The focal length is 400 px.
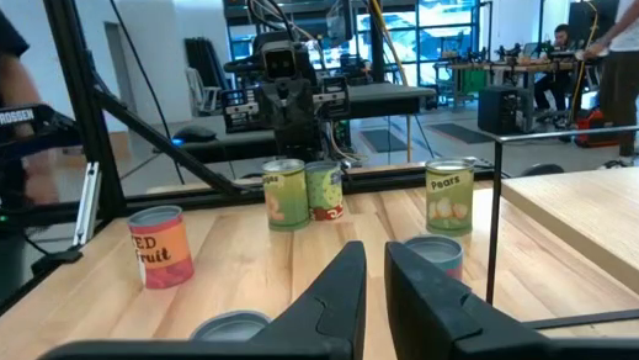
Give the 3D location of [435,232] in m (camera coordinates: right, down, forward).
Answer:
(0.167, 0.075, 0.570)

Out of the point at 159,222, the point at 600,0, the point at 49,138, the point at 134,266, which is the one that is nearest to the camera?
the point at 159,222

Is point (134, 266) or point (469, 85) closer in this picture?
point (134, 266)

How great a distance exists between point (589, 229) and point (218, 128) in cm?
107.6

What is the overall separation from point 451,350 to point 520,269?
46.0 cm

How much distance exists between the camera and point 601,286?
16.15 inches

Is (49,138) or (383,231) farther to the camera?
(49,138)

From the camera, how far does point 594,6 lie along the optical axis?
4391mm

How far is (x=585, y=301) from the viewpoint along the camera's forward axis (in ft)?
1.282

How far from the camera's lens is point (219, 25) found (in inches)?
187.89

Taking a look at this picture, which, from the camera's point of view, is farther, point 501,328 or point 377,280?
point 377,280

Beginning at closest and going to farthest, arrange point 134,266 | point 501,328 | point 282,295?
point 501,328, point 282,295, point 134,266

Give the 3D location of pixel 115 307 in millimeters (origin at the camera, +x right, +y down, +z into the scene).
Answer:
(-234, 147, 469)

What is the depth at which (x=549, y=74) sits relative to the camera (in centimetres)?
482.2

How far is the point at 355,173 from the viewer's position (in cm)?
85.2

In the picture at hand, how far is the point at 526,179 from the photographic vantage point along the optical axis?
1.028 feet

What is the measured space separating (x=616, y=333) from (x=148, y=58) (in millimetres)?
5276

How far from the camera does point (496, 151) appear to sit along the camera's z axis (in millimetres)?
314

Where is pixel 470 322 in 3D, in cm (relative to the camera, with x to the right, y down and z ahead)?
(2.4, 2.3, 6.2)

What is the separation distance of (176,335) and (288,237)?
0.232 metres

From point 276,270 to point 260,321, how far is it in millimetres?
184

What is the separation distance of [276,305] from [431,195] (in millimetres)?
262

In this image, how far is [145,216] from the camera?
509 millimetres
